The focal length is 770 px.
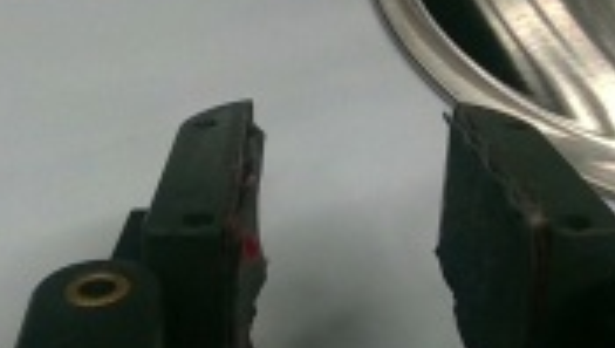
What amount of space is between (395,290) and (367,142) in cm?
3.2

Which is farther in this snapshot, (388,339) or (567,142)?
(567,142)

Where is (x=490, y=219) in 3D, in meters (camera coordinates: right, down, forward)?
(0.020, 0.005, 0.086)

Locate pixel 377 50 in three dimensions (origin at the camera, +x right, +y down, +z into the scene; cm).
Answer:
(1.5, -2.6, 16.4)

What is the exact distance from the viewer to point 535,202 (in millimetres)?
79

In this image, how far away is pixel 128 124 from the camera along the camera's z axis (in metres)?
0.15

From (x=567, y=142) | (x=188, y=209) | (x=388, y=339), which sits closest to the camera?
(x=188, y=209)

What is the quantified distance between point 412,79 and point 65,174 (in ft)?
0.24

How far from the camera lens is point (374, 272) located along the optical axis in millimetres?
131

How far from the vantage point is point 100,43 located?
0.16 meters

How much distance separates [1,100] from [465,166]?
0.322 feet

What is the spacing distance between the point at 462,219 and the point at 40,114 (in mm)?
90

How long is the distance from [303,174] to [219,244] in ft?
0.24

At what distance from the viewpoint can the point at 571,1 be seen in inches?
6.67

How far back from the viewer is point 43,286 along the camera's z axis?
0.221 ft

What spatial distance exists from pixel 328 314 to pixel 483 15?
0.08 meters

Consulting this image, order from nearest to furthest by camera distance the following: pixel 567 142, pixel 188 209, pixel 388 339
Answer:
pixel 188 209
pixel 388 339
pixel 567 142

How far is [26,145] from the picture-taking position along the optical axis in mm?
143

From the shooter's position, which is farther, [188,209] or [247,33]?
[247,33]

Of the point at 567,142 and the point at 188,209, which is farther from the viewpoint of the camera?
the point at 567,142

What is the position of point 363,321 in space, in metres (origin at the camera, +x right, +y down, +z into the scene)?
(0.009, 0.024, 0.125)

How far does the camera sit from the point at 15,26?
0.16m

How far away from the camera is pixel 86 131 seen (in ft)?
0.48
